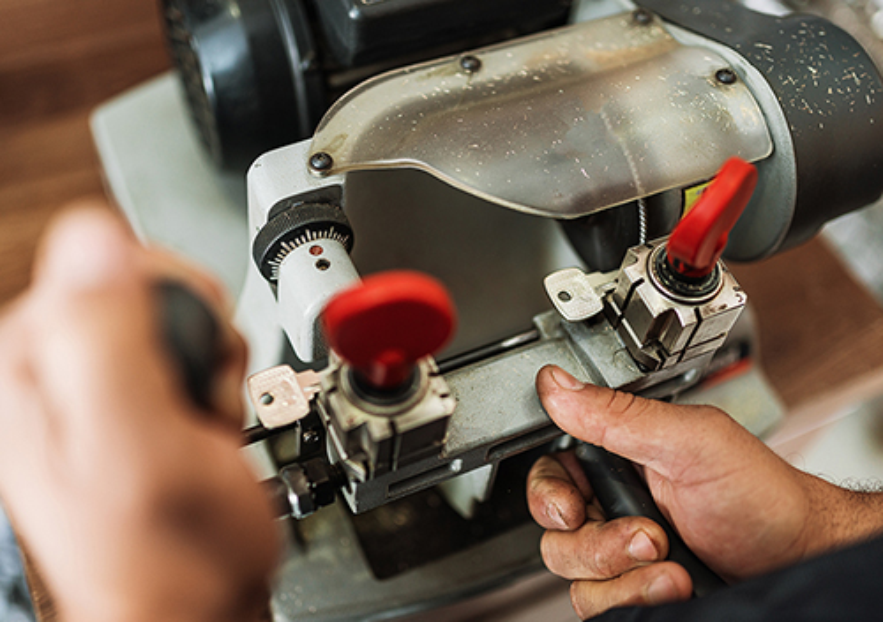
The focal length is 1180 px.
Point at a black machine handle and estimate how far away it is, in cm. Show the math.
Pixel: (640, 502)
Endpoints: (580, 446), (716, 589)
Apparent size = √((716 − 580)² + (589 − 446)²) = 197 px
Actual size ≈ 8.0 cm
Distance = focal length × actual size ÷ apparent size = 1180 × 8.0 ÷ 197 = 47.9 cm
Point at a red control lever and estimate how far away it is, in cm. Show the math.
Pixel: (389, 326)
Endpoints: (331, 347), (449, 301)
Apparent size = √((449 − 331)² + (347 − 301)²) = 127 px
Actual size ≈ 3.7 cm
Distance = focal length × actual size ÷ apparent size = 1180 × 3.7 ÷ 127 = 34.4 cm
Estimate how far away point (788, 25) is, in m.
0.509
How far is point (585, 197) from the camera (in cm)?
46.1
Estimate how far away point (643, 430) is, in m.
0.450
